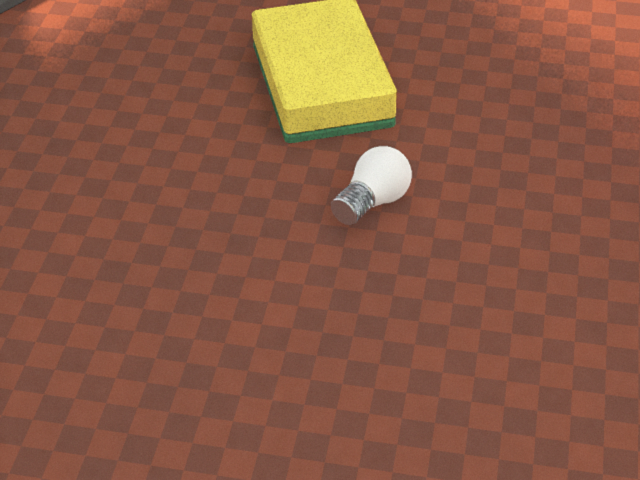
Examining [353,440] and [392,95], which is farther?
[392,95]

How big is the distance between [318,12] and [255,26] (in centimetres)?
3.9

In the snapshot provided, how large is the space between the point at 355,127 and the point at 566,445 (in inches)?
9.23

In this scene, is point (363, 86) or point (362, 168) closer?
point (362, 168)

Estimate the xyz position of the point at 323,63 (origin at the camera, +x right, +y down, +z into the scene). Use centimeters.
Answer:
(0.2, -10.0, 70.6)

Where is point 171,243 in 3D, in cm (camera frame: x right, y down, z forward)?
(-7.7, 0.2, 64.0)

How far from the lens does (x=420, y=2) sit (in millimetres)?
798

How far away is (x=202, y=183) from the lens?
0.67 m

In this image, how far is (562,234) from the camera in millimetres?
641

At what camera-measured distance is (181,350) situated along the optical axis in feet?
1.93

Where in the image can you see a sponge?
[323, 70]

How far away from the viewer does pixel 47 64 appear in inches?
29.70

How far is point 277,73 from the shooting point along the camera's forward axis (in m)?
0.70

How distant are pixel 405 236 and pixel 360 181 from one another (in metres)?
0.04

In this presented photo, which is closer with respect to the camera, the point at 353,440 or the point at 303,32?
the point at 353,440

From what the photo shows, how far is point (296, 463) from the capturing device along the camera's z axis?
0.54m

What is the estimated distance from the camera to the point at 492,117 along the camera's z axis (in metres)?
0.71

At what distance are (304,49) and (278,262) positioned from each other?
0.15 meters
